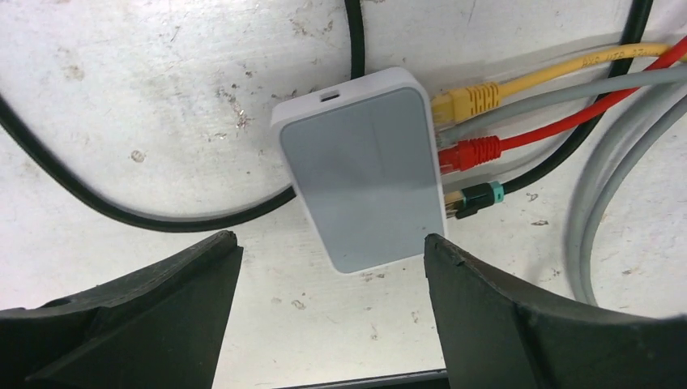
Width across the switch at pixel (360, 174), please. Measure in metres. Approximately 0.069 m.
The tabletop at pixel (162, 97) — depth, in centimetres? Approximately 17.0 cm.
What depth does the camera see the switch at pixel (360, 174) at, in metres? Approximately 0.166 m.
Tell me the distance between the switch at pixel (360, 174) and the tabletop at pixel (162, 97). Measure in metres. Approximately 0.104 m.
